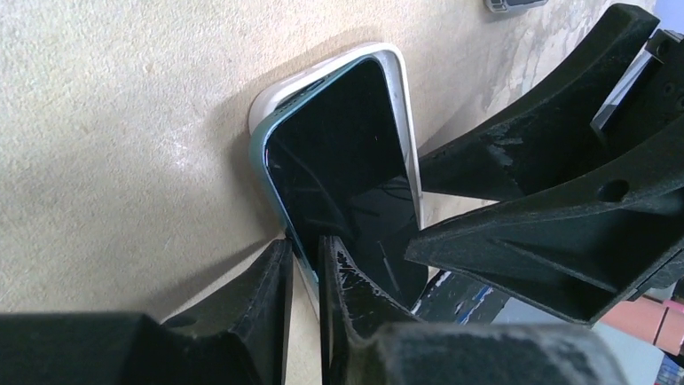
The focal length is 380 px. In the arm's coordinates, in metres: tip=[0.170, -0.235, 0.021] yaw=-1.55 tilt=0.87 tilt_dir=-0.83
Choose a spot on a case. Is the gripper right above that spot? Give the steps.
Case: at (399, 81)
Spot straight below the gripper: (305, 243)
Offset right in the picture ≈ 0.055 m
Offset up in the picture ≈ 0.060 m
Picture right, in the arm's axes = (cos(yaw), sin(yaw)) = (cos(-1.55), sin(-1.55)) = (0.021, -1.000)
Picture up, in the arm's axes = (-sin(yaw), cos(yaw)) = (1.000, 0.021)
Move = offset right × picture right + offset up × picture up = 0.055 × (0.021, -1.000) + 0.060 × (1.000, 0.021) = (0.061, -0.054) m
Target = tip + move = (0.170, -0.235) + (0.061, -0.054) = (0.231, -0.289) m
Distance to move = √(0.061² + (-0.054)²) = 0.081 m
Lined up (within 0.02 m)? 0.081 ≥ 0.02, so no
